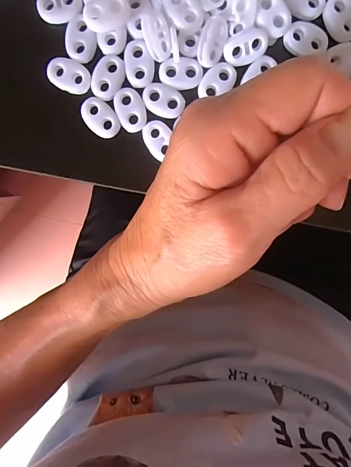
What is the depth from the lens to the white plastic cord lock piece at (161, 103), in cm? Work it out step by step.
Edges: (143, 101), (185, 101)
Physical size across the line of sight ≈ 2.2 cm
Apparent size = 185 - 143 = 42 px
Focal length ≈ 330 px
Distance = focal length * physical size / apparent size = 330 * 2.2 / 42 = 17.3 cm
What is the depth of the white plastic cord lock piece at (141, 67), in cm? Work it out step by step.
Edges: (136, 40), (142, 88)
Physical size across the line of sight ≈ 2.5 cm
Apparent size = sqrt((142 - 136)^2 + (88 - 40)^2) = 48 px
Distance = focal length * physical size / apparent size = 330 * 2.5 / 48 = 17.2 cm
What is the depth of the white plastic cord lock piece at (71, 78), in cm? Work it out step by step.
Edges: (46, 75), (90, 75)
Physical size across the line of sight ≈ 2.3 cm
Apparent size = 90 - 46 = 44 px
Distance = focal length * physical size / apparent size = 330 * 2.3 / 44 = 17.2 cm
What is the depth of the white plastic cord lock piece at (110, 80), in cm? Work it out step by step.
Edges: (108, 55), (108, 101)
Physical size across the line of sight ≈ 2.4 cm
Apparent size = 101 - 55 = 46 px
Distance = focal length * physical size / apparent size = 330 * 2.4 / 46 = 17.2 cm
